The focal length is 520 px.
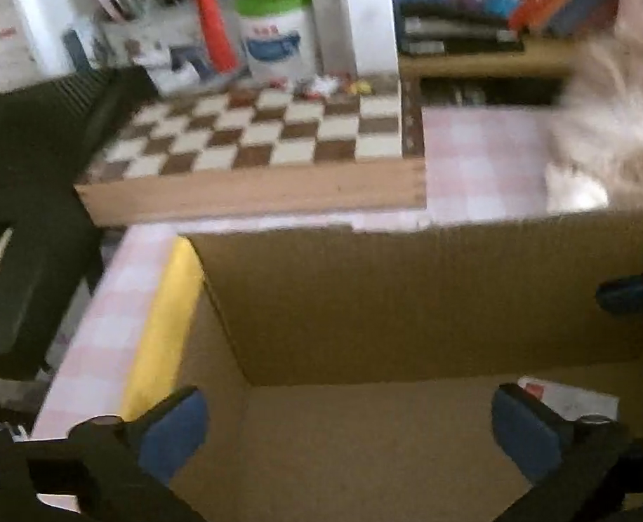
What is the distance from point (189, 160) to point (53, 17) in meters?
0.38

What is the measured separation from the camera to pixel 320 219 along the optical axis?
386 millimetres

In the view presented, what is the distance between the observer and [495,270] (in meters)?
0.21

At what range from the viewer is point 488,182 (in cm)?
39.1

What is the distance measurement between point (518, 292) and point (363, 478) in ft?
0.39

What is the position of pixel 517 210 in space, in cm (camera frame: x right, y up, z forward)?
(14.3, 3.7, 36.4)

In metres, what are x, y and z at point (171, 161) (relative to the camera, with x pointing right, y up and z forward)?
(-0.119, 0.079, 0.401)

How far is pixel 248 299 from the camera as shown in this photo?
0.24m

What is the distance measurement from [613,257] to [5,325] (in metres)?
0.40

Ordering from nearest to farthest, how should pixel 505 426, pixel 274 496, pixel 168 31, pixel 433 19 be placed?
pixel 505 426, pixel 274 496, pixel 433 19, pixel 168 31

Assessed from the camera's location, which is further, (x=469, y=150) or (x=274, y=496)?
(x=469, y=150)

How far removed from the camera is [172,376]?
18.6 centimetres

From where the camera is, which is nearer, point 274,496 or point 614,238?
point 614,238

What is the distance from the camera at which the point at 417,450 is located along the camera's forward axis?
0.25 meters

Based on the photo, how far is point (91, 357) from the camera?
328 mm

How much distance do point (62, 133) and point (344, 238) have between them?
39.6 centimetres

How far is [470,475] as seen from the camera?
233 millimetres

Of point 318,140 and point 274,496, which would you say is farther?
point 318,140

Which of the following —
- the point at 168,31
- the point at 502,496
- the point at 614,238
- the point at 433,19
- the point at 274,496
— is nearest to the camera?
the point at 614,238

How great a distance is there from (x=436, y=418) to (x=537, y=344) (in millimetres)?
64

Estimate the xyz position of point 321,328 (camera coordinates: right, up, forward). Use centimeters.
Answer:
(0.0, -3.2, 24.7)

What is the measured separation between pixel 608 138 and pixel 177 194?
327 mm

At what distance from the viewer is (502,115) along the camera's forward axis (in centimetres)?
45.9
